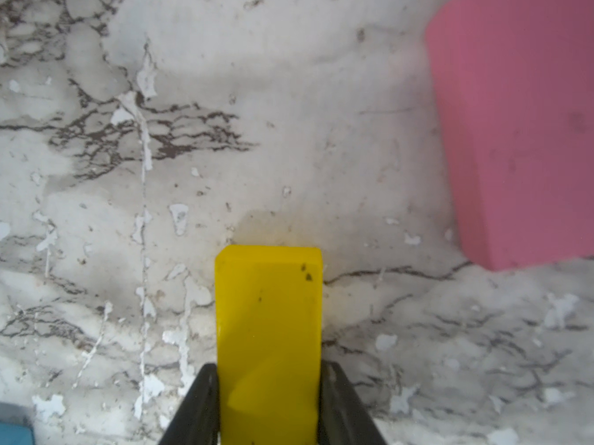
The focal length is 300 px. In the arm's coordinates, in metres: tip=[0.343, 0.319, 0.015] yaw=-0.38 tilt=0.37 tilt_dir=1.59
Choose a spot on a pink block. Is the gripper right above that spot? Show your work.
Pink block: at (525, 120)
Where the gripper would land: (264, 383)
Gap right in the picture: about 0.061 m
Gap up in the picture: about 0.073 m
Picture right, in the arm's axes = (cos(yaw), sin(yaw)) = (cos(-0.38), sin(-0.38)) = (0.929, -0.371)
Picture up, in the arm's axes = (-sin(yaw), cos(yaw)) = (0.371, 0.929)
Move = gap right * picture right + gap up * picture up = 0.061 * (0.929, -0.371) + 0.073 * (0.371, 0.929) = (0.084, 0.045) m
New position = tip + move = (0.343, 0.319) + (0.084, 0.045) = (0.427, 0.364) m
Distance to move = sqrt(0.084^2 + 0.045^2) = 0.095 m
Lined up (within 0.02 m)? 0.095 >= 0.02, so no
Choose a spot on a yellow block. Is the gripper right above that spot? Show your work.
Yellow block: at (268, 318)
Where the gripper would land: (264, 383)
Gap right in the picture: about 0.003 m
Gap up in the picture: about 0.025 m
Picture right, in the arm's axes = (cos(yaw), sin(yaw)) = (cos(-0.38), sin(-0.38)) = (0.929, -0.371)
Picture up, in the arm's axes = (-sin(yaw), cos(yaw)) = (0.371, 0.929)
Move = gap right * picture right + gap up * picture up = 0.003 * (0.929, -0.371) + 0.025 * (0.371, 0.929) = (0.012, 0.022) m
New position = tip + move = (0.343, 0.319) + (0.012, 0.022) = (0.355, 0.341) m
Distance to move = sqrt(0.012^2 + 0.022^2) = 0.025 m
Lined up (within 0.02 m)? 0.025 >= 0.02, so no
